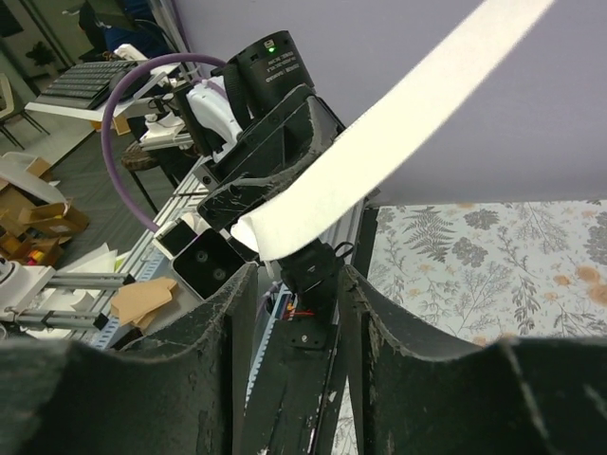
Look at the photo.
So how far away from us is the spot at (380, 21) in this picture? Reply in plain English.
About 613 mm from the camera.

Work out which of the spot at (376, 219) and the spot at (377, 333) is closer to the camera. Reply in plain English.
The spot at (377, 333) is closer to the camera.

What distance separates the spot at (117, 335) from the camera? Reply in plain English.
Approximately 749 mm.

Does the spot at (485, 96) lie beyond 320 mm of the camera?
Yes.

Depth estimate for the spot at (521, 207), please. Reply in plain English.
About 707 mm.

Please give distance of the spot at (380, 21) from the spot at (376, 219). Reply in plain English.
Around 375 mm.

Please tell me the depth of the spot at (316, 293) as seen from the camera. Reply in plain English.
Maybe 626 mm.

